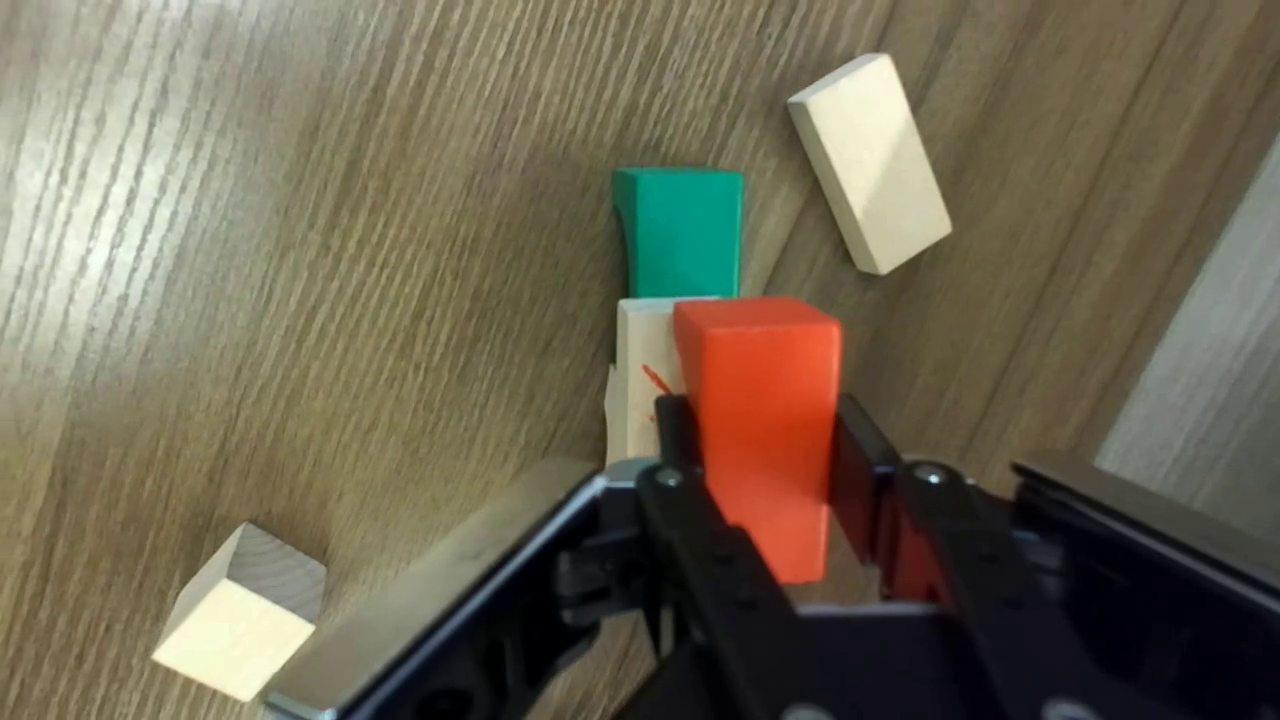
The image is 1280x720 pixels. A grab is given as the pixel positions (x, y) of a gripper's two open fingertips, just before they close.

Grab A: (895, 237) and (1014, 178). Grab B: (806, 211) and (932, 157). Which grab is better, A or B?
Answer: B

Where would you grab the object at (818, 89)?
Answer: [[795, 210], [930, 125]]

